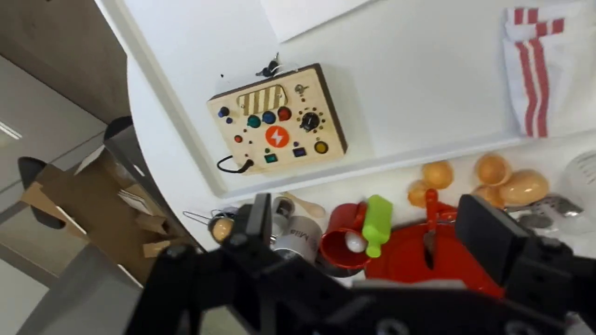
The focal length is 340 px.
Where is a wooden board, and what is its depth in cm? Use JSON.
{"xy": [277, 135], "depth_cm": 55.3}
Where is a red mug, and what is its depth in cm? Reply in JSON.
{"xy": [339, 220], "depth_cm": 58.4}
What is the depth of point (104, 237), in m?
0.942
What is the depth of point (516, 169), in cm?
51.3
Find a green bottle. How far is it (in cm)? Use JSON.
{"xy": [377, 220], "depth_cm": 54.2}
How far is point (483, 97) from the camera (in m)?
0.473
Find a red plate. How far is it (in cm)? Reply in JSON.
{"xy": [400, 265], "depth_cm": 55.8}
